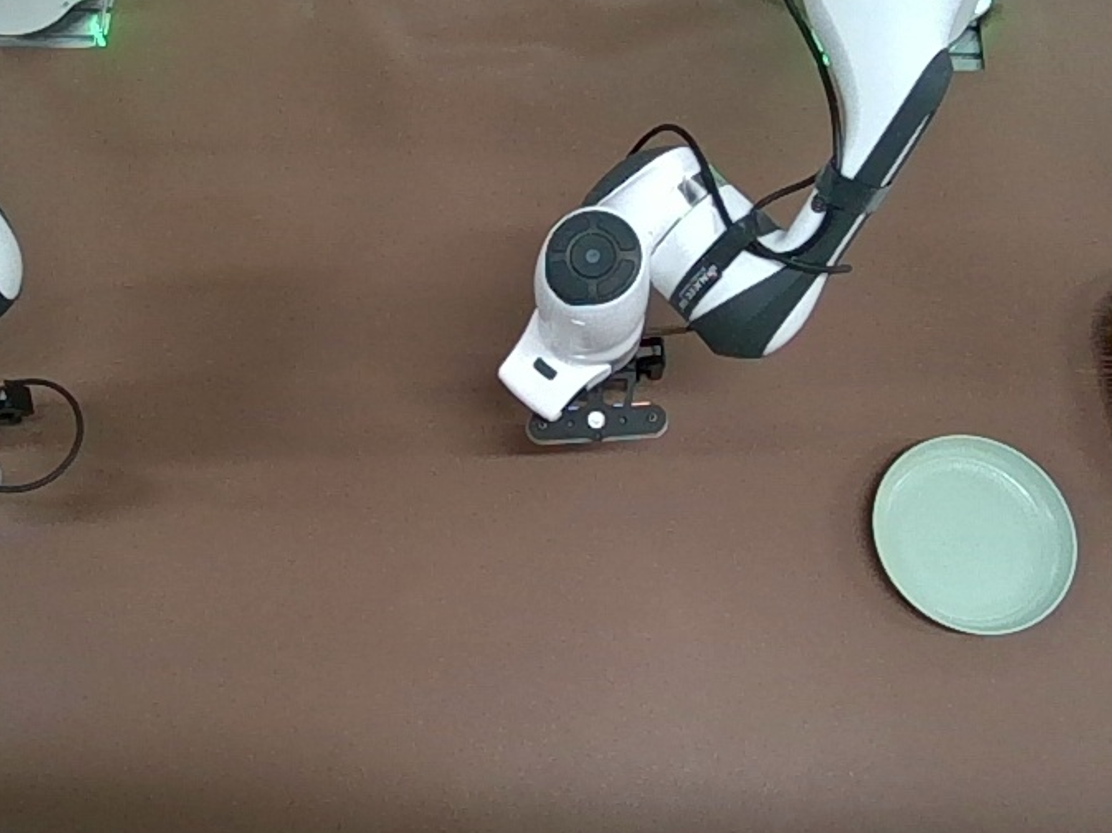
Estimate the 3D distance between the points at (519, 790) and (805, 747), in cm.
27.0
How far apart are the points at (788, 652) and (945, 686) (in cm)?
15.0
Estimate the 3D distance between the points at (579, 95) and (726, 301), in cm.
53.2
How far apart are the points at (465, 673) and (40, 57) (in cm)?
85.4
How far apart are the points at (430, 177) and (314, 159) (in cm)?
13.3
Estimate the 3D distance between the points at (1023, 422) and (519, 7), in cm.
71.8
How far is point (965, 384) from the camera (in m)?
1.121
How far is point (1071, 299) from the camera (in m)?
1.152
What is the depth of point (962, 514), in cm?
107.3
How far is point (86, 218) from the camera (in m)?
1.184
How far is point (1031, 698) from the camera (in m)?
1.023
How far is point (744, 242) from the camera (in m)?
0.775
